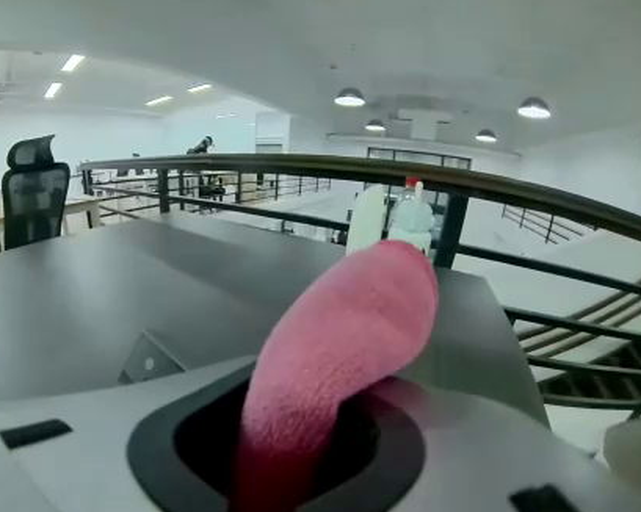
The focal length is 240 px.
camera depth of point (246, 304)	39.4 centimeters
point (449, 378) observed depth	28.9 centimeters
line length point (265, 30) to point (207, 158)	355.4 centimeters
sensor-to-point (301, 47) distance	339.4 centimeters
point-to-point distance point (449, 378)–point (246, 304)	32.8 centimeters
